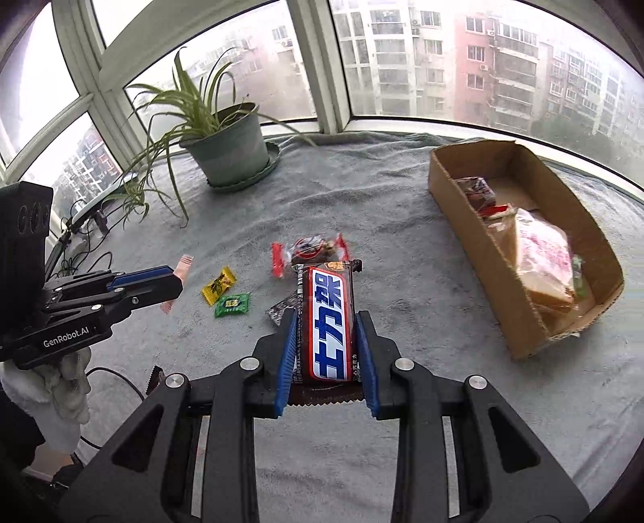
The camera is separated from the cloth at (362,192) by 0.320 m.
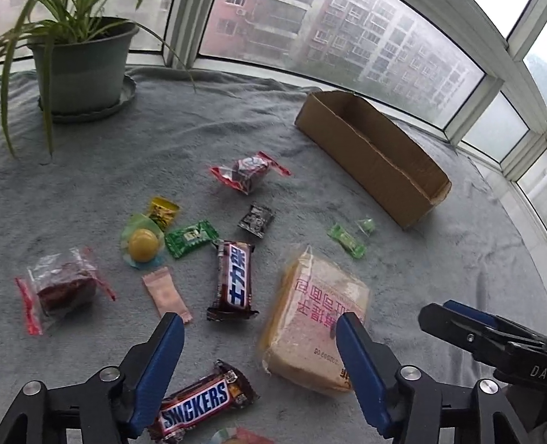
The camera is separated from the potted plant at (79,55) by 0.217 m.
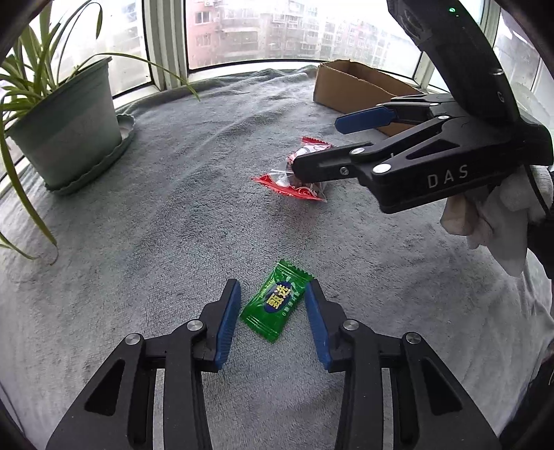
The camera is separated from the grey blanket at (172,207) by 0.152 m.
